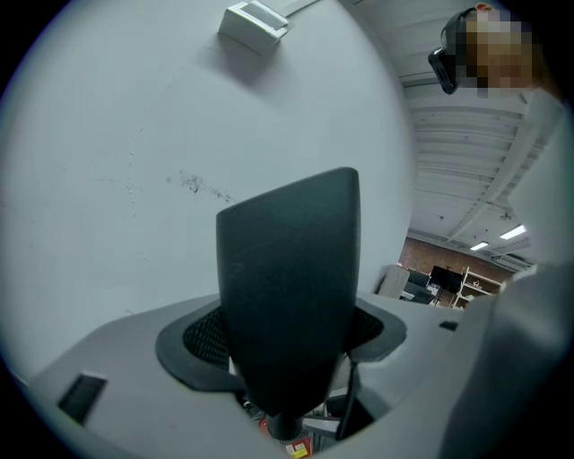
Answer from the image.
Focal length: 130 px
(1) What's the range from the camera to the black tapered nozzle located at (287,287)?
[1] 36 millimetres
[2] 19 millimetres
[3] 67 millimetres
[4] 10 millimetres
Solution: 3
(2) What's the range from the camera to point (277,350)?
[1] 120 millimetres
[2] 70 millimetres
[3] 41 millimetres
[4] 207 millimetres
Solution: 2
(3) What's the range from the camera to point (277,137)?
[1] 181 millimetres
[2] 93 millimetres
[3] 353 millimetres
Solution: 1
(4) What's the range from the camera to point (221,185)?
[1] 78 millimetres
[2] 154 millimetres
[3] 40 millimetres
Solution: 2
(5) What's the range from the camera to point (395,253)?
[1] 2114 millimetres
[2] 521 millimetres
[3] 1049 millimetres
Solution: 3
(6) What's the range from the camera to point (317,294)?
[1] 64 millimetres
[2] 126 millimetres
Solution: 1
